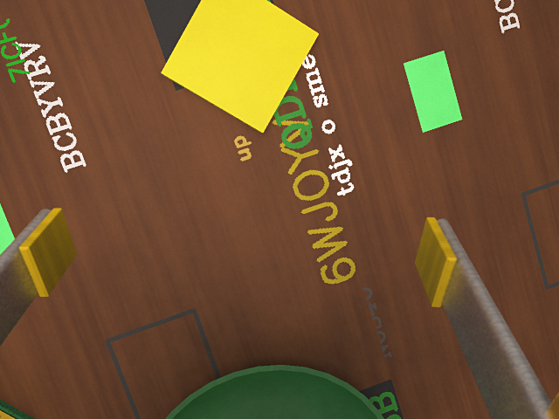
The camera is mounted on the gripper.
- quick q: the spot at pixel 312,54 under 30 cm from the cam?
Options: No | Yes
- Yes
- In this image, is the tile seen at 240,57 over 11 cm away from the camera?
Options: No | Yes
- Yes
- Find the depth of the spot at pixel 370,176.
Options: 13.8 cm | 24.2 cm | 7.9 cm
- 24.2 cm
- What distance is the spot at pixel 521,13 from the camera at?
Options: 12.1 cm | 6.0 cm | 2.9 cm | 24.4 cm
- 24.4 cm
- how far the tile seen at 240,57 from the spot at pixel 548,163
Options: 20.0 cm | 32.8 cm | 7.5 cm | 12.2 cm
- 20.0 cm
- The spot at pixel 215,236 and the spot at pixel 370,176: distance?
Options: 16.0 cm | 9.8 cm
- 9.8 cm
